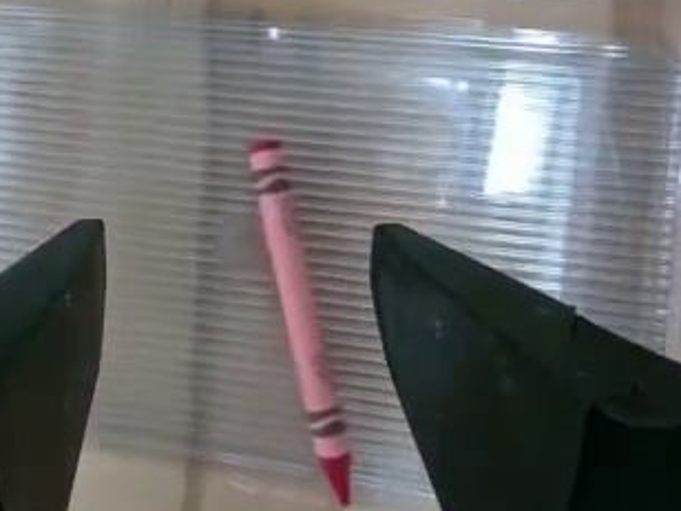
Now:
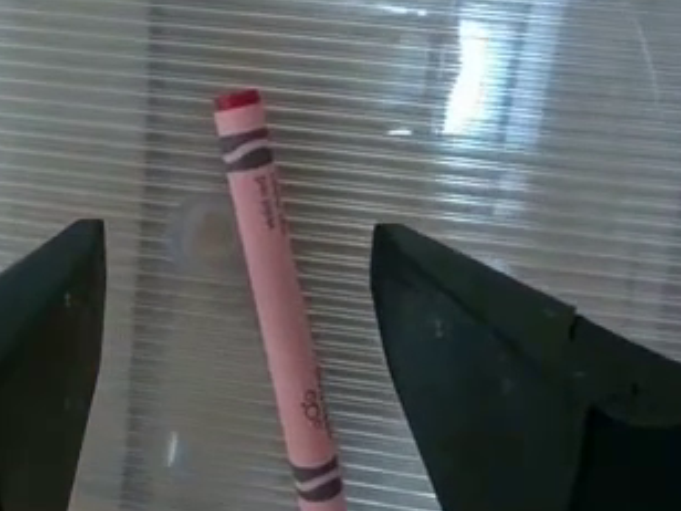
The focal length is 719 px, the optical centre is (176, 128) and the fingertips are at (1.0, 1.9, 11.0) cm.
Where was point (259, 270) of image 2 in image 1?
[280, 268]
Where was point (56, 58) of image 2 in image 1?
[139, 118]
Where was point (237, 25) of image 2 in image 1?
[269, 94]
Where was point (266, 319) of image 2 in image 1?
[286, 304]
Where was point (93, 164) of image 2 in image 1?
[164, 193]
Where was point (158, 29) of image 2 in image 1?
[213, 97]
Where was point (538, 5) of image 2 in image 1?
[482, 79]
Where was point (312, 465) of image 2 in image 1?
[320, 409]
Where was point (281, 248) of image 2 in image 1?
[295, 251]
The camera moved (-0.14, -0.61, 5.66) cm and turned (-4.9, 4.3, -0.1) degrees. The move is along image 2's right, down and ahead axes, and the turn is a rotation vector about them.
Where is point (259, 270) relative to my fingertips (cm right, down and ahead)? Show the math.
Same point in image 1: (280, 268)
Lens distortion: small
With the camera's turn undone = (280, 268) rotated by (4.9, -4.3, 0.1) degrees = (224, 204)
Shift in y = 204 - 270 = -66 px
Pixels from centre = 204 - 128 = 76 px
Depth = (focal length * move down - pixels from centre * move ahead) / shift = (719 * (-0.61) - 76 * 5.66) / (-66) = (-438.59 - 430.16) / (-66) = -868.75 / (-66) = 13.2 cm
Right of the camera = (x - centre x) * depth / focal length = (259 - 176) * 13.2 / 719 = 1.5 cm
Down from the camera = (y - centre y) * depth / focal length = (270 - 128) * 13.2 / 719 = 2.6 cm
Offset = (right, down, depth) - fingertips = (1.5, 2.6, 13.2) - (1.0, 1.9, 11.0) = (0.5, 0.7, 2.2) cm
Between the fingers? no
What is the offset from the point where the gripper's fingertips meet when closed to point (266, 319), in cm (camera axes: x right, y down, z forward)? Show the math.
Same point in image 1: (286, 304)
Lens distortion: small
With the camera's turn undone = (286, 304) rotated by (4.9, -4.3, 0.1) degrees = (230, 239)
Shift in y = 239 - 319 = -80 px
Pixels from centre = 239 - 128 = 111 px
Depth = (focal length * move down - pixels from centre * move ahead) / shift = (719 * (-0.61) - 111 * 5.66) / (-80) = (-438.59 - 628.26) / (-80) = -1066.85 / (-80) = 13.3 cm
Right of the camera = (x - centre x) * depth / focal length = (266 - 176) * 13.3 / 719 = 1.7 cm
Down from the camera = (y - centre y) * depth / focal length = (319 - 128) * 13.3 / 719 = 3.5 cm
Offset = (right, down, depth) - fingertips = (1.7, 3.5, 13.3) - (1.0, 1.9, 11.0) = (0.7, 1.6, 2.3) cm
Between the fingers? no
